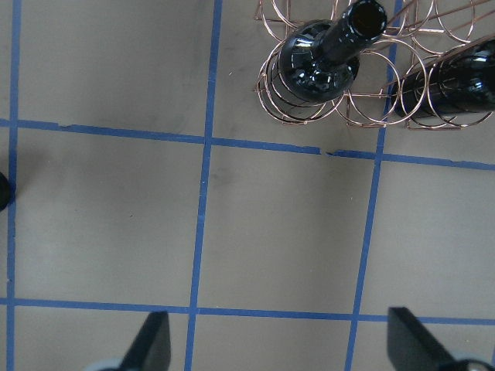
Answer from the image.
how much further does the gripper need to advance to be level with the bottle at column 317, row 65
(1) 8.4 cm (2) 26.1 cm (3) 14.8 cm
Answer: (3)
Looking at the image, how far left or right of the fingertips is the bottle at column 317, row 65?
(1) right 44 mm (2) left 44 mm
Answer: (1)
